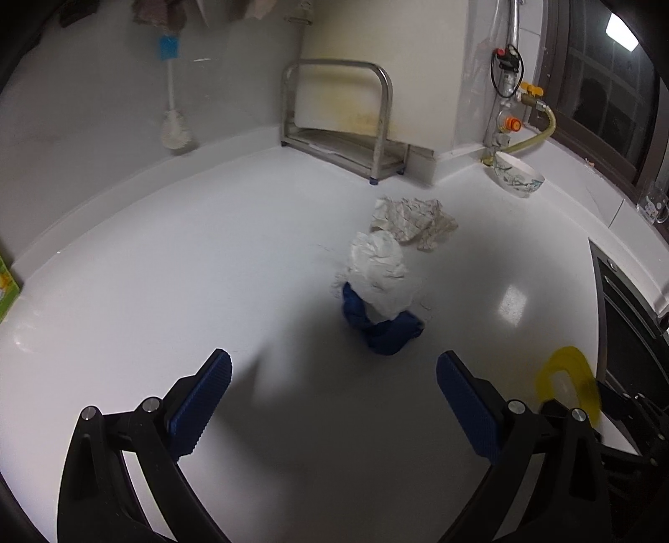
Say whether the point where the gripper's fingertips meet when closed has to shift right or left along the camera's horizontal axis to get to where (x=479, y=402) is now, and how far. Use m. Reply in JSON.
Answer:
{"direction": "right", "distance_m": 0.049}

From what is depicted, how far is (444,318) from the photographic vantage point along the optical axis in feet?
0.633

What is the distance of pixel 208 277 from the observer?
203 mm

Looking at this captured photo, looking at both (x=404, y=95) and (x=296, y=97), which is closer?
(x=404, y=95)

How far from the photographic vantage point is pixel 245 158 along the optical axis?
381 millimetres

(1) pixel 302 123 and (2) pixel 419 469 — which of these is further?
(1) pixel 302 123

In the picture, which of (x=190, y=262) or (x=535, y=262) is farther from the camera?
(x=535, y=262)

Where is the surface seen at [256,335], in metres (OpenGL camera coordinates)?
(-0.055, -0.038, -0.172)

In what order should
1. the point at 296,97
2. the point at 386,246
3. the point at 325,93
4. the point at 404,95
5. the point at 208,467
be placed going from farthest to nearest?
the point at 296,97, the point at 325,93, the point at 404,95, the point at 386,246, the point at 208,467

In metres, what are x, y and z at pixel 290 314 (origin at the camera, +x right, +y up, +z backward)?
(-0.032, -0.025, -0.186)

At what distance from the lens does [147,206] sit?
27.9 cm

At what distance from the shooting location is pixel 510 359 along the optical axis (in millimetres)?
167

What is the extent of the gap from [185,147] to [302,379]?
37.1 cm

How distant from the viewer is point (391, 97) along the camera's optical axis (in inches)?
9.58

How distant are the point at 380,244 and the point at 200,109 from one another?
1.120ft

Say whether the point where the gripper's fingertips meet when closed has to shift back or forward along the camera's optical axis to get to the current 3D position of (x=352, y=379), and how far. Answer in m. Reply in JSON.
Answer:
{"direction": "forward", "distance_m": 0.025}

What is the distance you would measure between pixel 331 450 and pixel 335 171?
1.144 feet

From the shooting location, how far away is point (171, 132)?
0.264 meters

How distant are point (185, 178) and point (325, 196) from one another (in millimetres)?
233

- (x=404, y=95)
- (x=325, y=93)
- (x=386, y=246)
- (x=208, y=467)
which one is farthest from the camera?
(x=325, y=93)

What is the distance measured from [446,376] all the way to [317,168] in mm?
346

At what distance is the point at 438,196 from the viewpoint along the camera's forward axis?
1.100 ft

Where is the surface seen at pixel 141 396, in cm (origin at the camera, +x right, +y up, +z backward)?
(-13.3, -8.0, -12.6)

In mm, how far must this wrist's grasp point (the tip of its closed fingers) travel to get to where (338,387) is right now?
39

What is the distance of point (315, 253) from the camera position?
0.232 m

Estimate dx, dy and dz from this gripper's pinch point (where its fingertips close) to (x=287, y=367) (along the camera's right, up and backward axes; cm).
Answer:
(-3.0, -2.2, -2.7)

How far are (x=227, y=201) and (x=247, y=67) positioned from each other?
23.8 centimetres
